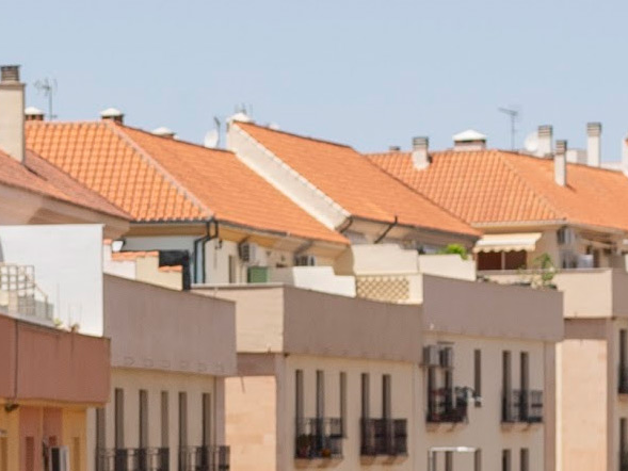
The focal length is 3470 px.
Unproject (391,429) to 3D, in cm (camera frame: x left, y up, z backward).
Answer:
(-161, -403, -7192)

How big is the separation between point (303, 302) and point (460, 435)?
11859 millimetres

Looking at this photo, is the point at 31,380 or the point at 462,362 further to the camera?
the point at 462,362

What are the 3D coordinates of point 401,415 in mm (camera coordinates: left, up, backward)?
(-1842, -3784, -73171)

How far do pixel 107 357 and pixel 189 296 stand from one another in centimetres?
914

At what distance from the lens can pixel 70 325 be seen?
160 ft

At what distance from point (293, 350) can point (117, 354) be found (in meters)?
13.9

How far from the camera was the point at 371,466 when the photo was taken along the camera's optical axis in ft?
232

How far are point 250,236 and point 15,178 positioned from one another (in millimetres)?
18606

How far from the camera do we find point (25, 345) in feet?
134

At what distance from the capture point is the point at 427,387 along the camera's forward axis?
2942 inches

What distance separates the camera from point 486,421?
78.3 m

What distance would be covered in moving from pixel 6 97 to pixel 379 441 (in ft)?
40.4

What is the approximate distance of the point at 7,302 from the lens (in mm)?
43046

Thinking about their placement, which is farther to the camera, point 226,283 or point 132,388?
point 226,283

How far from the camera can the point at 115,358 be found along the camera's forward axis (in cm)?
5176

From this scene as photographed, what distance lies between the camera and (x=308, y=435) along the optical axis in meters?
66.8

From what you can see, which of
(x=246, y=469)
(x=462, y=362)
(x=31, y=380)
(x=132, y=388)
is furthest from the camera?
(x=462, y=362)

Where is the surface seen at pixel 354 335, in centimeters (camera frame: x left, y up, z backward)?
(-80, -198, -6893)

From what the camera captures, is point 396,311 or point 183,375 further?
point 396,311

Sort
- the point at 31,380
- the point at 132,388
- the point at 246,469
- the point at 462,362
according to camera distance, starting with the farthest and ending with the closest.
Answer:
the point at 462,362 > the point at 246,469 > the point at 132,388 > the point at 31,380

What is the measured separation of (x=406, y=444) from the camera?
72670mm

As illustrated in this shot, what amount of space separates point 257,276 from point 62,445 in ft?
96.3
